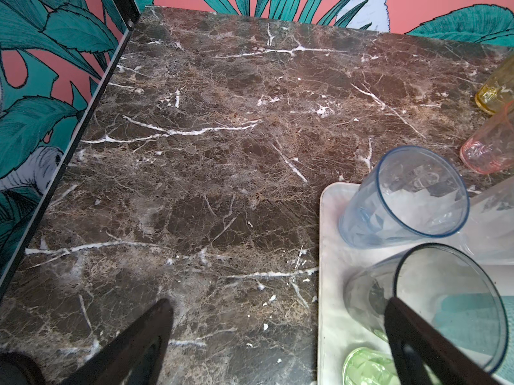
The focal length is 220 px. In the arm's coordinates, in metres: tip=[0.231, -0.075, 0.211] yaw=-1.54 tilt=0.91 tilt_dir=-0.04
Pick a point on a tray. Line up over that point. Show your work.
Tray: at (343, 341)
Where the gripper would land: (261, 301)
Gap right in the image: about 0.102 m
Gap up in the image: about -0.042 m
Image right, in the arm's axes = (cos(yaw), sin(yaw)) = (cos(-1.54), sin(-1.54)) = (0.031, -1.000)
Image up, in the arm's axes = (-sin(yaw), cos(yaw)) = (1.000, 0.031)
Move = gap right * image right + gap up * image up = 0.102 * (0.031, -1.000) + (-0.042) * (1.000, 0.031) = (-0.039, -0.103) m
New position = tip + move = (0.231, -0.075) + (-0.039, -0.103) = (0.192, -0.178) m
Distance to move = sqrt((-0.039)^2 + (-0.103)^2) = 0.110 m
Lined up before the move (within 0.02 m)? 0.110 >= 0.02, so no
